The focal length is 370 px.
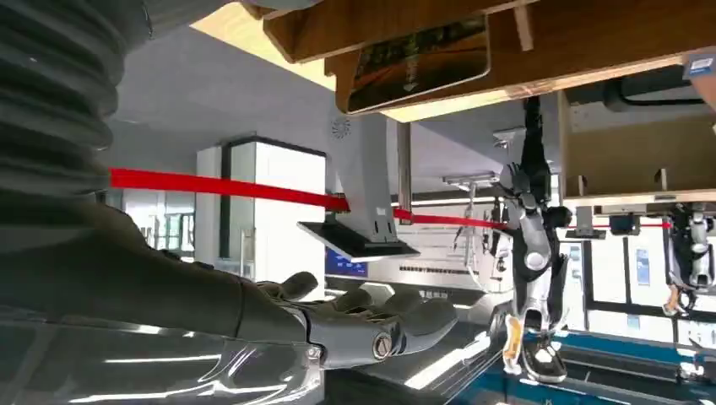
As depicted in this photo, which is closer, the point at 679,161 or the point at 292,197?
the point at 292,197

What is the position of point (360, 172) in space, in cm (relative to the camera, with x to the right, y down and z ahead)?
(1.0, -13.0, 142.9)

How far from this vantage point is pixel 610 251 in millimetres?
6684

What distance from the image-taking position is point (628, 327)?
254.40 inches

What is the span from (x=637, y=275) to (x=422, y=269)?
388.2 centimetres

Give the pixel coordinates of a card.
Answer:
[419, 63]

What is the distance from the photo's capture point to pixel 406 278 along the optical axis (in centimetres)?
827.0

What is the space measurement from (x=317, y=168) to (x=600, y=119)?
8.673ft

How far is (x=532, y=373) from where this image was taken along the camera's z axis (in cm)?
189.1

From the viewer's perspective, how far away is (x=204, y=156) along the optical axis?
3933mm

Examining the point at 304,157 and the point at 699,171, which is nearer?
the point at 699,171

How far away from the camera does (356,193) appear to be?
143.4 centimetres

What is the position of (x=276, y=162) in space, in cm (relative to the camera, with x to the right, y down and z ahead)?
(-80.4, -42.6, 359.0)

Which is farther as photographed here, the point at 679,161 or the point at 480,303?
the point at 480,303

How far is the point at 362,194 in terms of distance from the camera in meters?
1.42

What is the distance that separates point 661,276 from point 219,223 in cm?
711.0

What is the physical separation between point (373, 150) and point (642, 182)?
1.73m

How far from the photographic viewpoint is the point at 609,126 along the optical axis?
8.010 ft
